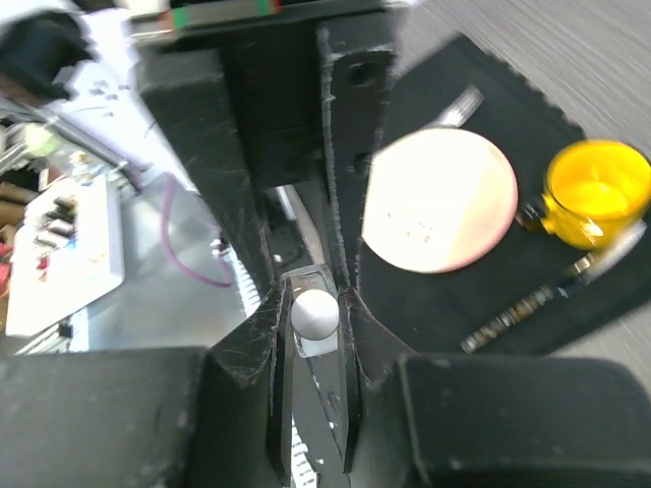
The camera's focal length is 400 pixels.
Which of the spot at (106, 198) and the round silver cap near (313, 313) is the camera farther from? The spot at (106, 198)
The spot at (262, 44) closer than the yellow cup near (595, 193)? Yes
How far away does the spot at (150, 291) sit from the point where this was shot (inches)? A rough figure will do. 28 in
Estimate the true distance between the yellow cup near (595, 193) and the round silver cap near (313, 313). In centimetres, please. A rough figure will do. 45 cm
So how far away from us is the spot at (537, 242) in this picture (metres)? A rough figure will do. 0.46 m
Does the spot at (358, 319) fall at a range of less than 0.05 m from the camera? No
